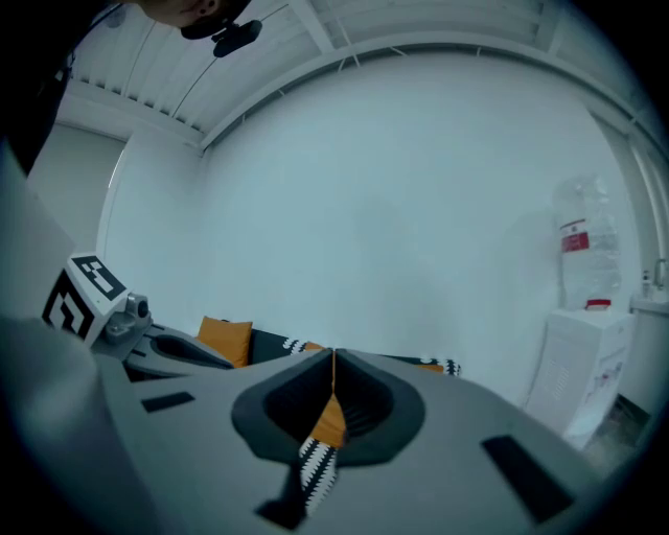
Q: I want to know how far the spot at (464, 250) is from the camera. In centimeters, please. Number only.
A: 51.2
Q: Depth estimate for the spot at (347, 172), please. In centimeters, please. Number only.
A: 72.3
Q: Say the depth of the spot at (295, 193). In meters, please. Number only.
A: 0.849
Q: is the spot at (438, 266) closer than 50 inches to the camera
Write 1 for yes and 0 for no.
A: 1
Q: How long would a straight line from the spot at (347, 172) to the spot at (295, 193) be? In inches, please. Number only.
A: 12.8
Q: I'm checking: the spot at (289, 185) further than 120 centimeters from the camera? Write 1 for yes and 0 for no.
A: 0
